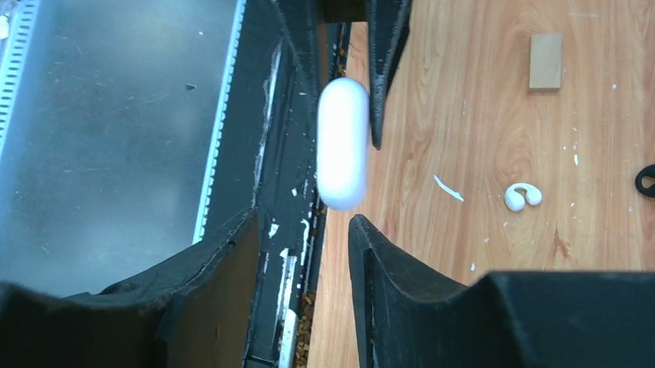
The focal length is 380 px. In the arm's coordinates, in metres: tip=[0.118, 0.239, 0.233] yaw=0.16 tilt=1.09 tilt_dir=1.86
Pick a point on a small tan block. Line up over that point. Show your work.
Small tan block: pixel (545, 62)
Where the gripper would land: (370, 236)
Gap right in the image: about 0.159 m
Gap up in the image: about 0.146 m
Image right, in the arm's axes = (cos(yaw), sin(yaw)) = (cos(0.16), sin(0.16)) = (0.987, 0.159)
Image up, in the arm's axes = (-sin(yaw), cos(yaw)) = (-0.159, 0.987)
Move = gap right * image right + gap up * image up = 0.159 * (0.987, 0.159) + 0.146 * (-0.159, 0.987) = (0.134, 0.169) m
Target = tip + move = (0.118, 0.239) + (0.134, 0.169) = (0.252, 0.408) m
Distance to move = sqrt(0.134^2 + 0.169^2) = 0.216 m
Lined up before the move (within 0.02 m)? 0.216 >= 0.02, so no
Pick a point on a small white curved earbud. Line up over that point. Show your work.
Small white curved earbud: pixel (514, 197)
Where the gripper would land: (370, 236)
Gap right in the image: about 0.123 m
Gap up in the image: about 0.030 m
Image right, in the arm's axes = (cos(yaw), sin(yaw)) = (cos(0.16), sin(0.16)) = (0.987, 0.159)
Image up, in the arm's axes = (-sin(yaw), cos(yaw)) = (-0.159, 0.987)
Move = gap right * image right + gap up * image up = 0.123 * (0.987, 0.159) + 0.030 * (-0.159, 0.987) = (0.117, 0.049) m
Target = tip + move = (0.118, 0.239) + (0.117, 0.049) = (0.235, 0.288) m
Distance to move = sqrt(0.117^2 + 0.049^2) = 0.127 m
Lined up before the move (within 0.02 m)? 0.127 >= 0.02, so no
